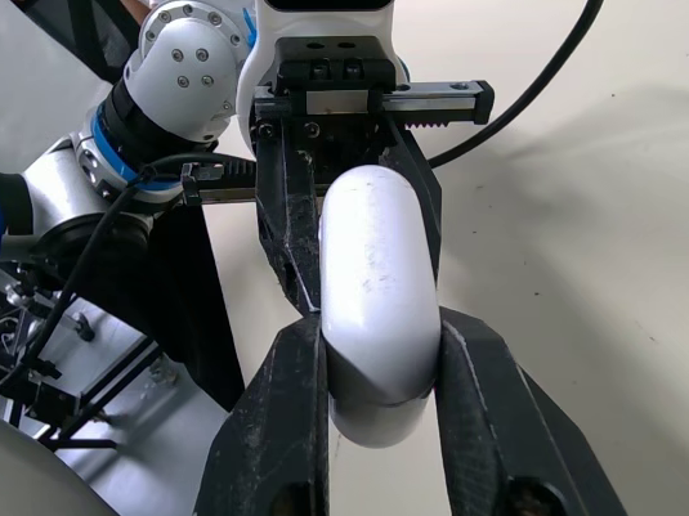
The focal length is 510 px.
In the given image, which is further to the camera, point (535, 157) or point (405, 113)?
point (535, 157)

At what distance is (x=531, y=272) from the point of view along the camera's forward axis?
219mm

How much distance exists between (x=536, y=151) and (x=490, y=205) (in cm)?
3.6

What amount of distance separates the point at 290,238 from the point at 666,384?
0.13 metres

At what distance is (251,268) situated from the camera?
0.35 meters

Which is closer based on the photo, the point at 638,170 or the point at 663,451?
the point at 663,451

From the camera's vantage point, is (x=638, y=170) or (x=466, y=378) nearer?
(x=466, y=378)

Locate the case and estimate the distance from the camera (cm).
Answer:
(377, 296), 8.3 cm

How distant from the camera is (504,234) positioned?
239mm

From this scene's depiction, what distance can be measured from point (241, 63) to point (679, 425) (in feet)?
0.74

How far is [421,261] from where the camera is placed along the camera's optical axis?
0.09 m

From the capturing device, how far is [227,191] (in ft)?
0.60

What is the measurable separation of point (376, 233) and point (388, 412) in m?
0.03

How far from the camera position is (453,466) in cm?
7.4

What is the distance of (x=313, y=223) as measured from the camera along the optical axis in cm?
12.6

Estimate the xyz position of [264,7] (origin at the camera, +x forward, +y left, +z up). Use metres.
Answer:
(0.163, 0.026, 0.080)

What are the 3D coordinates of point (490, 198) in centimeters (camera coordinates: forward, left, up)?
(25.5, -7.3, 2.9)

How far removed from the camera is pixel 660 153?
0.21 meters
